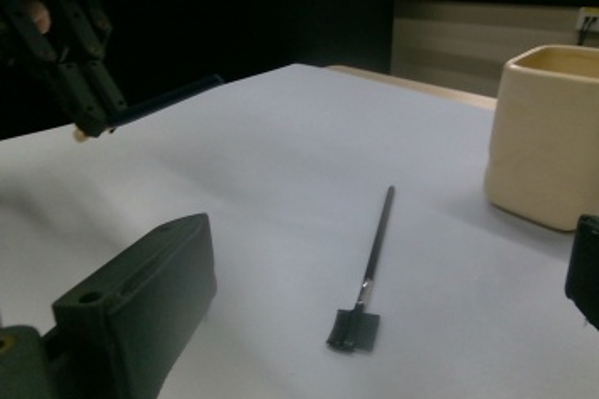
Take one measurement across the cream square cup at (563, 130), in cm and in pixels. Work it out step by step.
True size ≈ 13.2 cm
Edge pixels: (533, 221), (591, 49)
Size in pixels = √((591 − 533)² + (221 − 49)²) = 182 px
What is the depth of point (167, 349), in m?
0.068
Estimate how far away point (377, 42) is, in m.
1.342
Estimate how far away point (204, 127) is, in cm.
46.3
